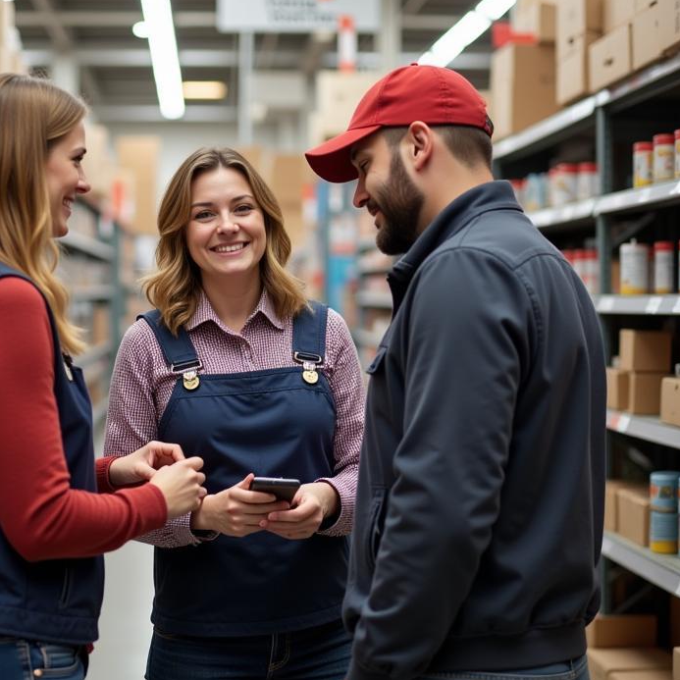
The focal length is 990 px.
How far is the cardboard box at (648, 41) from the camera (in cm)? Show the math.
Edges: (643, 8), (647, 66)
Real size ≈ 19.6 cm
Apparent size = √((647 − 643)² + (66 − 8)²) = 58 px
Depth = focal length × real size / apparent size = 990 × 19.6 / 58 = 334.6 cm
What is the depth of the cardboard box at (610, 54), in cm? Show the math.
Edges: (629, 23), (591, 92)
Real size ≈ 28.9 cm
Apparent size = √((629 − 591)² + (92 − 23)²) = 79 px
Depth = focal length × real size / apparent size = 990 × 28.9 / 79 = 362.2 cm
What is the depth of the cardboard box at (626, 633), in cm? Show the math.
Edges: (587, 631), (657, 631)
Real size ≈ 28.0 cm
Apparent size = 657 − 587 = 70 px
Depth = focal length × real size / apparent size = 990 × 28.0 / 70 = 396.0 cm
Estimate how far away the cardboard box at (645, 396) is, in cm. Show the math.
Edges: (645, 372), (645, 416)
Real size ≈ 15.9 cm
Apparent size = 416 − 372 = 44 px
Depth = focal length × real size / apparent size = 990 × 15.9 / 44 = 357.8 cm
